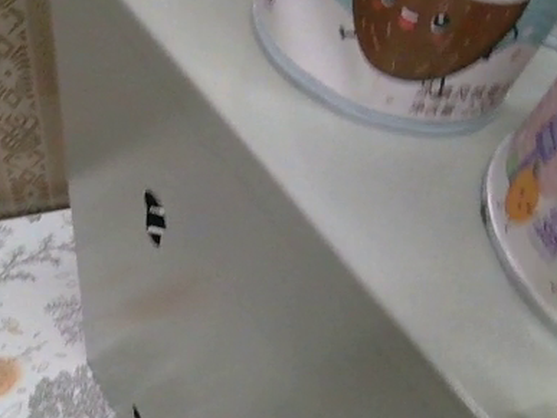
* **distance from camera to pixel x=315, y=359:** 134 millimeters
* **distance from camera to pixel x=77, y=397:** 412 millimeters
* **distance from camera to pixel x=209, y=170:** 140 millimeters
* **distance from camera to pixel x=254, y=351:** 161 millimeters
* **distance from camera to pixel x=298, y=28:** 130 millimeters
